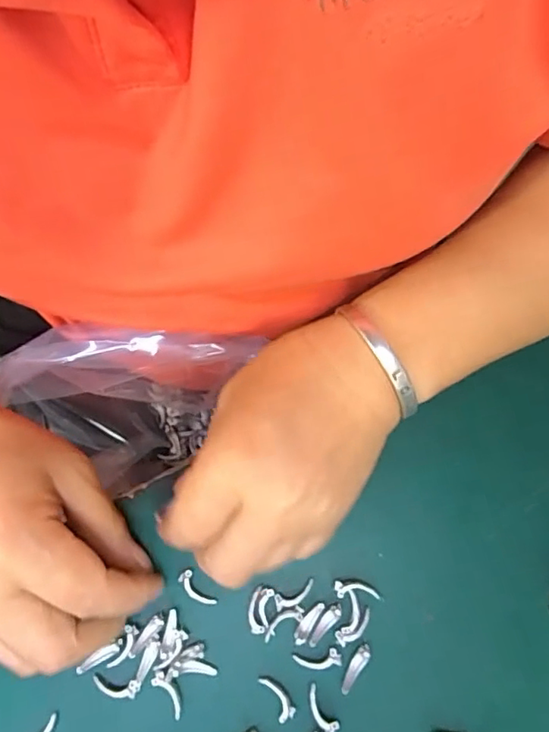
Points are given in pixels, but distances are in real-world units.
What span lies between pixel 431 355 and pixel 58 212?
0.153m

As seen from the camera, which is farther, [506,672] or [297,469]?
[506,672]

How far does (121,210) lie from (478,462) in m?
0.200

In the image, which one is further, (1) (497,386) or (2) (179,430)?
(2) (179,430)

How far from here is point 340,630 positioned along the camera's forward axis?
245 millimetres

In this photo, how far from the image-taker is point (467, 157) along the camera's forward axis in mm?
183

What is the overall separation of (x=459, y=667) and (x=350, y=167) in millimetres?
216

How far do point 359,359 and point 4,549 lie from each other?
0.150 metres

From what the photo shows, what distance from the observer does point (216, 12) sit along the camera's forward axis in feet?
0.478

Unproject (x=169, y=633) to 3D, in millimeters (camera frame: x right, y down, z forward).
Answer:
(-47, 120, 245)

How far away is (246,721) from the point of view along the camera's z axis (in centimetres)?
23.7

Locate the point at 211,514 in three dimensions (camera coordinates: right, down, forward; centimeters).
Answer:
(-2.4, 5.7, 20.9)

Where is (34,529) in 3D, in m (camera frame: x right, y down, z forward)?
(-0.089, 0.061, 0.202)

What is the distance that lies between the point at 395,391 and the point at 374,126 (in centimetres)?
10.3

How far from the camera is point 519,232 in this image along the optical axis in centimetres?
22.3

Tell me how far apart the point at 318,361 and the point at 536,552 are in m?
0.142

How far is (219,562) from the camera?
0.215 meters

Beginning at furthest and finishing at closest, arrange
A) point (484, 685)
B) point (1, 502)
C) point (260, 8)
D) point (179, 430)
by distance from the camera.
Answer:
1. point (179, 430)
2. point (484, 685)
3. point (1, 502)
4. point (260, 8)

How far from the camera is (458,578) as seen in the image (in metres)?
0.252

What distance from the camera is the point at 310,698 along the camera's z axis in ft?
0.782

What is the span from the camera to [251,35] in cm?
14.9

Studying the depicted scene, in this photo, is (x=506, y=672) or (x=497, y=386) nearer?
(x=506, y=672)

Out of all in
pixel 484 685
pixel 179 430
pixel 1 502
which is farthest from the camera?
pixel 179 430
